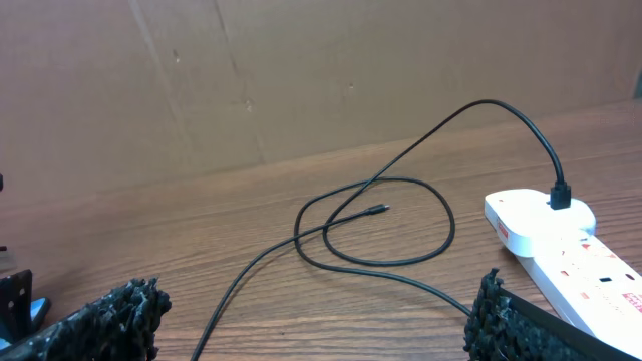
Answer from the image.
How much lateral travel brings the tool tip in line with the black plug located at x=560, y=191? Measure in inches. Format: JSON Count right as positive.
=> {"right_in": 7.9}
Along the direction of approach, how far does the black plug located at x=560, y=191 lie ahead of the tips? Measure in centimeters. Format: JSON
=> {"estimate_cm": 16.9}
